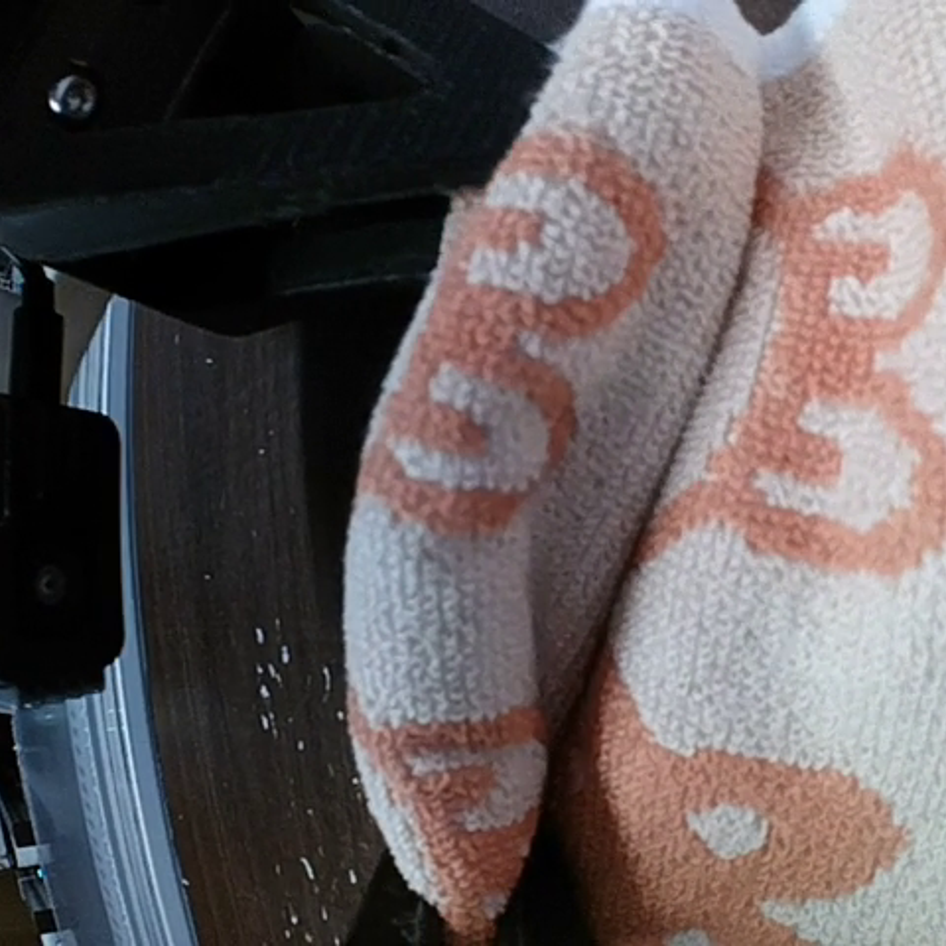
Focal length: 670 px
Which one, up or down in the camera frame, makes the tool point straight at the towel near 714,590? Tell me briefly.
Up, in the image.
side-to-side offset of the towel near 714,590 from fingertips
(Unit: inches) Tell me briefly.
Maybe 1.1 inches right.
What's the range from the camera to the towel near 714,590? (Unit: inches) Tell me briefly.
Looks like 2.8 inches.
